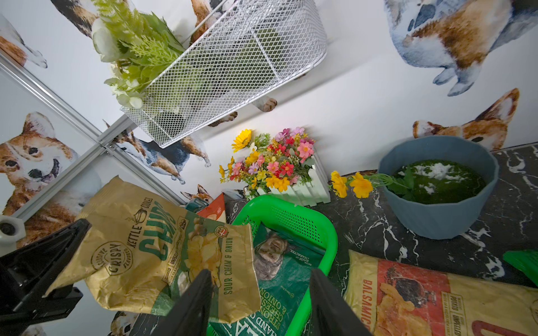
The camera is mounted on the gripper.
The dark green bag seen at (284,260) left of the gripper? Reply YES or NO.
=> NO.
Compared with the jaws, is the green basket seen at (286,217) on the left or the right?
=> Right.
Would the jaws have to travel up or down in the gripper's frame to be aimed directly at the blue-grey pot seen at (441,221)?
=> Down.
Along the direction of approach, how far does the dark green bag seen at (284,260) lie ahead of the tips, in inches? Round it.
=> 9 inches.
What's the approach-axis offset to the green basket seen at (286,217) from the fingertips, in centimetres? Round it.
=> 31 centimetres.
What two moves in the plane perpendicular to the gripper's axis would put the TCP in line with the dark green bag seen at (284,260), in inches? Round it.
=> Right: 2 inches; down: 11 inches.
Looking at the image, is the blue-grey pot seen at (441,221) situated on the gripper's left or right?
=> Right.
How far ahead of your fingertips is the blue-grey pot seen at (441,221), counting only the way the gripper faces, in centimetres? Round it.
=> 16 centimetres.
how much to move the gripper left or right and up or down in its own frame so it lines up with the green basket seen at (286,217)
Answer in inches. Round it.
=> Right: 2 inches; down: 9 inches.
